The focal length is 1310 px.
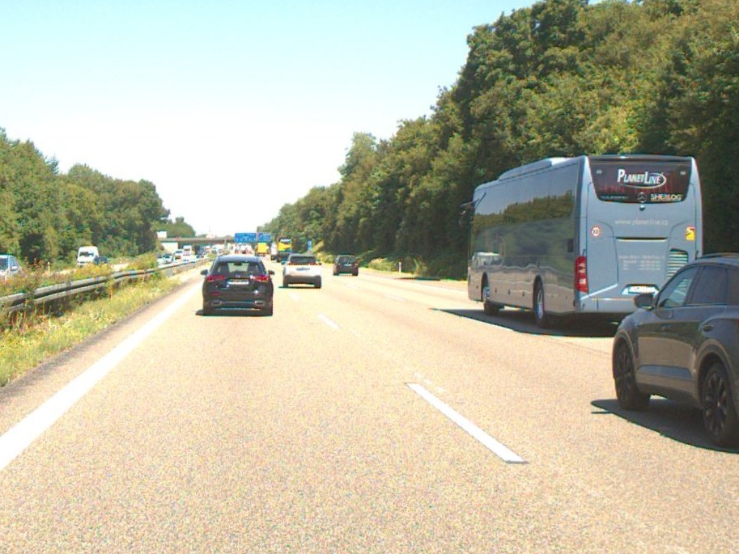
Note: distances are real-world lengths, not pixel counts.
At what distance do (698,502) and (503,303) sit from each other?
24938mm

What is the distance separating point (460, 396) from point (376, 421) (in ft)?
8.67

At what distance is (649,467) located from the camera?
9834mm

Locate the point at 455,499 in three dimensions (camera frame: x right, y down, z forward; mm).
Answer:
(541, 1349, 8431)

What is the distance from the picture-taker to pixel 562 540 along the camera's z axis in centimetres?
725

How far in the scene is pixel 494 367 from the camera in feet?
59.8

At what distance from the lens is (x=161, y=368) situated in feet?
57.1

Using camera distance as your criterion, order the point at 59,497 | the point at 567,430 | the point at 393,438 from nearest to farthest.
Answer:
1. the point at 59,497
2. the point at 393,438
3. the point at 567,430

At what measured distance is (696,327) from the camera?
11.9m

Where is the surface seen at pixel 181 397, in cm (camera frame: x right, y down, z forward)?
(-201, 123, 1389)

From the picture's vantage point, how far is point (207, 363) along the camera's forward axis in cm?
1817

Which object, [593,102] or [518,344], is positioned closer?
[518,344]

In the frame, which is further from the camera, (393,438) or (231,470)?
(393,438)

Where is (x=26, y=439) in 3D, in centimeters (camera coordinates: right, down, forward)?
(-283, 128, 1062)

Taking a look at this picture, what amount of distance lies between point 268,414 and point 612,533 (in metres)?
5.62

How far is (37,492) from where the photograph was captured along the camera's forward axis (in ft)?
27.4

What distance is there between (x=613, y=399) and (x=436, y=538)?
7.57 m

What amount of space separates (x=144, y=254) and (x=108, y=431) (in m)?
58.4

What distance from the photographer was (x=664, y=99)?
58031 millimetres

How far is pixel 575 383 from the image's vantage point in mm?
16154

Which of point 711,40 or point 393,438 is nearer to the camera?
point 393,438

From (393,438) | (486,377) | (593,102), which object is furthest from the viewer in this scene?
(593,102)

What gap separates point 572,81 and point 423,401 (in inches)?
2248
